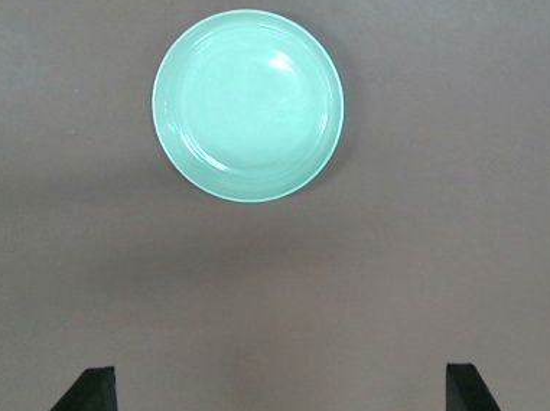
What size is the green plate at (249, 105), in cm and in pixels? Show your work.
Actual size ≈ 19.9 cm
Edges: (248, 9), (248, 202)
Apparent size = 202 - 9 = 193 px
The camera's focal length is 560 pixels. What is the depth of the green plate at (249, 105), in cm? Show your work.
Distance from the camera = focal length · actual size / apparent size = 560 · 19.9 / 193 = 57.7 cm
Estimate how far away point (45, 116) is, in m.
0.610
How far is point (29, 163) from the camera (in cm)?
62.0
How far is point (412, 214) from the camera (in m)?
0.616
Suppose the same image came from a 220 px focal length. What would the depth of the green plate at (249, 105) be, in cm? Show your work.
Distance from the camera = focal length · actual size / apparent size = 220 · 19.9 / 193 = 22.7 cm
